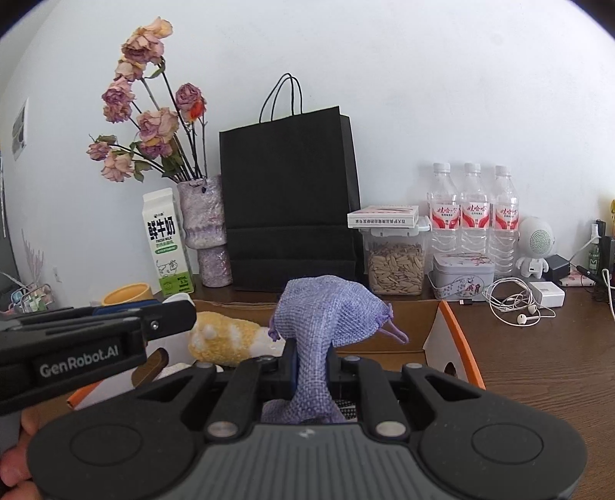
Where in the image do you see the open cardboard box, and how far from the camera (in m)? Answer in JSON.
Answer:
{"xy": [454, 339], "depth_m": 0.232}

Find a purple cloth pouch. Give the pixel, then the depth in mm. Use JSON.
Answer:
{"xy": [326, 312], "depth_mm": 123}

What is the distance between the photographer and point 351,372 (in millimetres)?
95

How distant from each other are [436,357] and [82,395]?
0.348 metres

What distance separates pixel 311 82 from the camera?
48.8 cm

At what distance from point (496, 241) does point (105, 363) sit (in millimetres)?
573

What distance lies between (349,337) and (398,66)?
1.802ft

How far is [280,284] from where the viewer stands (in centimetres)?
54.6

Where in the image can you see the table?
(557,346)

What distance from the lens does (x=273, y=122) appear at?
456 millimetres

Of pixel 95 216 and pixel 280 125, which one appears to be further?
pixel 95 216

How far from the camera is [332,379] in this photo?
92mm

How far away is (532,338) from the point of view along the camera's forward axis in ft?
0.968

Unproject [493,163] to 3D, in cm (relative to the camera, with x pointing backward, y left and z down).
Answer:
(-43.7, -35.9, -22.1)

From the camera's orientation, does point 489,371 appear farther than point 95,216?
No

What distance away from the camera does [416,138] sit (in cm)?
47.4

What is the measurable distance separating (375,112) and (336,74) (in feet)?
0.383

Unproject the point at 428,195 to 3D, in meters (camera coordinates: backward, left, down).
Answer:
(-0.488, -0.223, -0.153)

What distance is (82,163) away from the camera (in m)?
0.775

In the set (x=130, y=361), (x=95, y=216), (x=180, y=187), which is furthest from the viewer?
(x=95, y=216)
